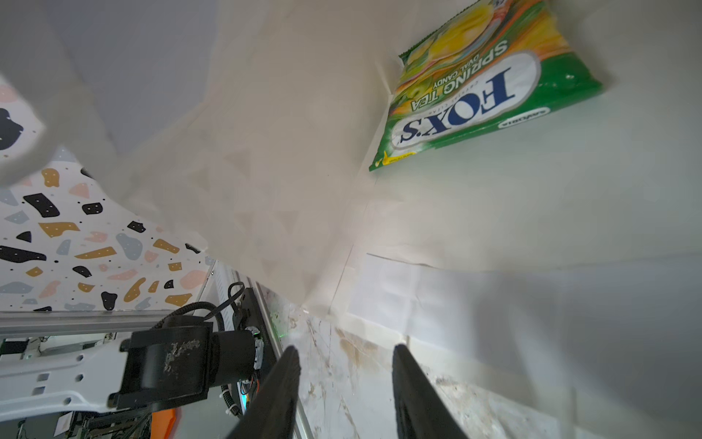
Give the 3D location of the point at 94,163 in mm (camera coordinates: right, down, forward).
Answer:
(-105, -21, 103)

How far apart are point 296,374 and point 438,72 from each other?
0.699 ft

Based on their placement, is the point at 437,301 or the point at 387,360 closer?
the point at 437,301

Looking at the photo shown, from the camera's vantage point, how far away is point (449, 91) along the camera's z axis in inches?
6.96

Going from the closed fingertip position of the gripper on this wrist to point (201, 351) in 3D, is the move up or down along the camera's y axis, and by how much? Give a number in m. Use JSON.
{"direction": "down", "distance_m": 0.095}

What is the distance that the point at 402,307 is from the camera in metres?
0.147

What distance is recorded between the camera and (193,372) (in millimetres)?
273

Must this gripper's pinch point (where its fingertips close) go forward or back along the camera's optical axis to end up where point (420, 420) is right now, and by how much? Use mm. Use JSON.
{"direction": "back", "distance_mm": 32}

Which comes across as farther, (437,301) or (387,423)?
(387,423)

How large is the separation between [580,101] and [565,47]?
3.0 cm

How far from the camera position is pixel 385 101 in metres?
0.240

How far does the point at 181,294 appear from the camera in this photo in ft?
2.007

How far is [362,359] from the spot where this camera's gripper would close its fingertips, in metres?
0.163

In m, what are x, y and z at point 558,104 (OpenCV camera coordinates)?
(0.106, -0.053, 0.122)

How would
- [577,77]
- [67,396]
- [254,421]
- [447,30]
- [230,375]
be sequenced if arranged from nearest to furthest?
[254,421]
[577,77]
[447,30]
[67,396]
[230,375]

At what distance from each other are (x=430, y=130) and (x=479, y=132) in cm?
3.5

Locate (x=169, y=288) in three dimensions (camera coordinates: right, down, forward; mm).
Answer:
(-423, 157, 590)

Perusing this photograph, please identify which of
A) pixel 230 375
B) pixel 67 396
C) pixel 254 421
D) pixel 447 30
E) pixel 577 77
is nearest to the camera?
pixel 254 421

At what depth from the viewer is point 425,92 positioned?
19.6cm

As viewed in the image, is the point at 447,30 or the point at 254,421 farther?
the point at 447,30

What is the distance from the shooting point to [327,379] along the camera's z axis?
0.264 m

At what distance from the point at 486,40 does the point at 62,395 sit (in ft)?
1.522

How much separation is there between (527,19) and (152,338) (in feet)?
1.359

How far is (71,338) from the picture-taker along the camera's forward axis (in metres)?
0.500

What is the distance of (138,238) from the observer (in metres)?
0.510

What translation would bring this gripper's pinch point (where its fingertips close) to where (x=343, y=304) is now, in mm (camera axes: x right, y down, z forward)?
(0, 4, 70)

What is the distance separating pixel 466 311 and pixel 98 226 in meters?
0.632
